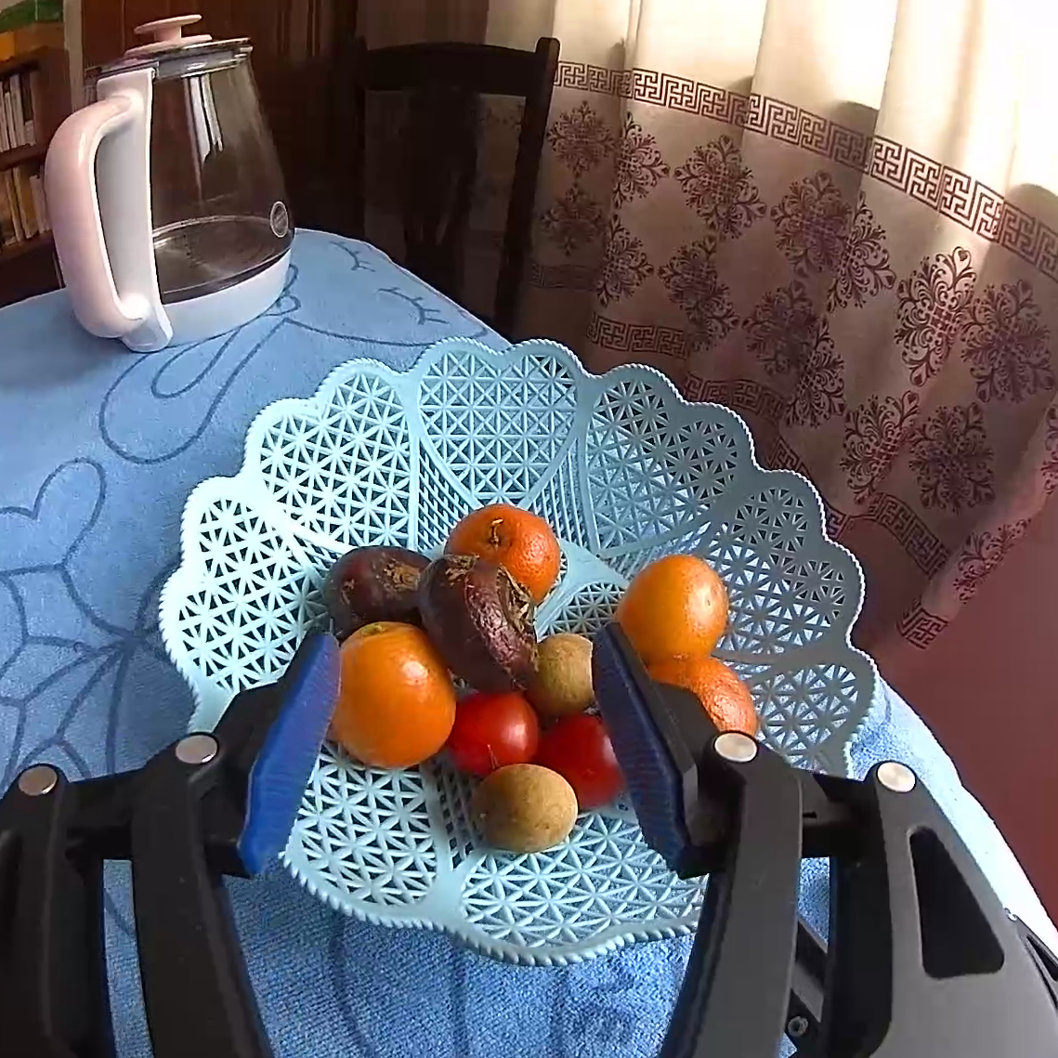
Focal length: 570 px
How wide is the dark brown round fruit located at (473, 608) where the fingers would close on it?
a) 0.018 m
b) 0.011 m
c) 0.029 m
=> c)
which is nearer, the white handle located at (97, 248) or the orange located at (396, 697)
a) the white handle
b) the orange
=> b)
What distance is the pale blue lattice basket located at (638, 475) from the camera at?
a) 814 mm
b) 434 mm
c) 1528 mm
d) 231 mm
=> d)
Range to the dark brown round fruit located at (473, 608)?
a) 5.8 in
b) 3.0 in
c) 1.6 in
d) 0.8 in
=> a)
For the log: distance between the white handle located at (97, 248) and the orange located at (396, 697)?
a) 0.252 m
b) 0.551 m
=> a)
